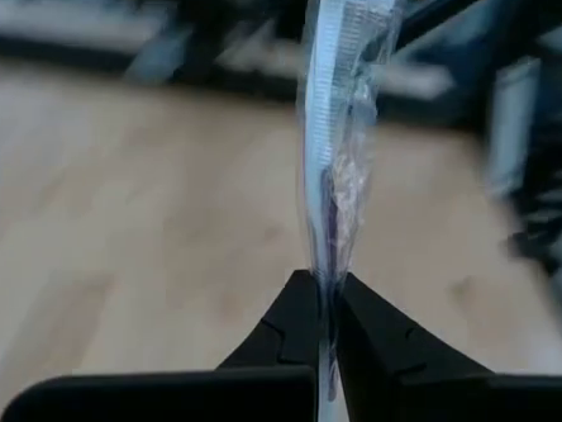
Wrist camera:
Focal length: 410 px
what depth is pixel (266,51) at
[inches] Format: JSON
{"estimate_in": 19.9}
Find the wrapped toothbrush and give the pixel. Format: JSON
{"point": [325, 269]}
